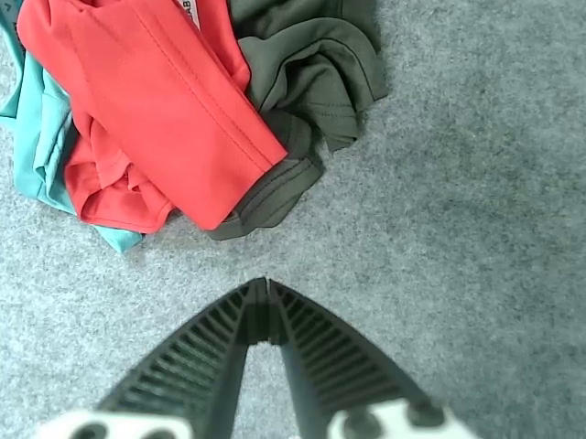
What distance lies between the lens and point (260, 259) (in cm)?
24.5

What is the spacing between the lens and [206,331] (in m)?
0.107

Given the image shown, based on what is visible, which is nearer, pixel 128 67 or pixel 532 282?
pixel 128 67

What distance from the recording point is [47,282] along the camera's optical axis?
252mm

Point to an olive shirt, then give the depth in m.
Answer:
(312, 65), 0.200 m

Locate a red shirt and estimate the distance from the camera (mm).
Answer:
(157, 110), 174 mm

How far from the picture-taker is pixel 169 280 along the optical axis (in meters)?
0.249

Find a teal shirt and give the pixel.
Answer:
(41, 146)

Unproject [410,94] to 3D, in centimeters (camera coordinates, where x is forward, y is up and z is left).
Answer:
(23.1, 6.8, -6.9)

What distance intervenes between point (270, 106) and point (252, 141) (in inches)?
0.94

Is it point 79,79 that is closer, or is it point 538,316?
point 79,79

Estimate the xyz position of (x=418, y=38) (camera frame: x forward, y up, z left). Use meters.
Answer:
(0.227, 0.096, -0.072)

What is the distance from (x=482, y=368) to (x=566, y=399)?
0.058 meters

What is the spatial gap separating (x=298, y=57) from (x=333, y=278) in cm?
12.5

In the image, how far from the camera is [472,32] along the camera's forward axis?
22.5 centimetres

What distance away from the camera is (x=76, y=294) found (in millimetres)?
252

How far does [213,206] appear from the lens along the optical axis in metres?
0.192

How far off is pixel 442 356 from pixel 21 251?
26.1 cm

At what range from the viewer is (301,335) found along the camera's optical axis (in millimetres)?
106

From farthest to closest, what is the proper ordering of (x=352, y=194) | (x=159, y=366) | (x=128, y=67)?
1. (x=352, y=194)
2. (x=128, y=67)
3. (x=159, y=366)
